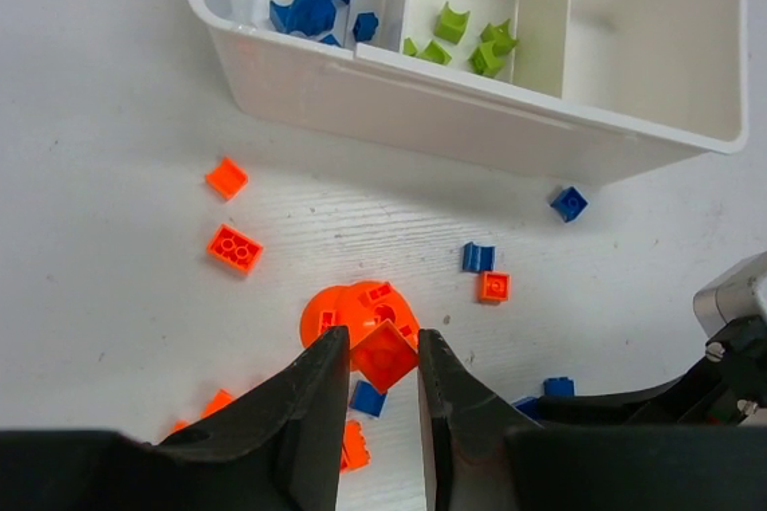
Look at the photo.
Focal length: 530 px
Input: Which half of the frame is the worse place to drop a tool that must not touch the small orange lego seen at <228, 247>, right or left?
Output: Left
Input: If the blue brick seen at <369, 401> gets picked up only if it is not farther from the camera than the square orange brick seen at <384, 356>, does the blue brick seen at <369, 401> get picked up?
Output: No
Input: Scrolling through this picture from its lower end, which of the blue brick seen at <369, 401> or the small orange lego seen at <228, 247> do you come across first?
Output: The blue brick
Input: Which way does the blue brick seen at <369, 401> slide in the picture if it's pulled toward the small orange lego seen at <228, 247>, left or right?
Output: Left
